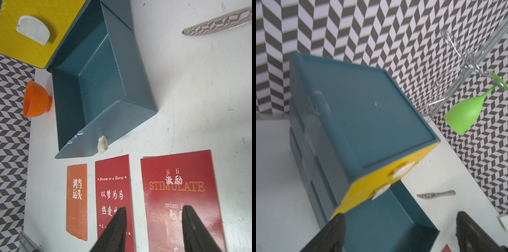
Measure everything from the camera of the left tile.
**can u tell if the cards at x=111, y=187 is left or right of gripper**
left

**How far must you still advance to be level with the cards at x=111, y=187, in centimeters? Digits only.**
11

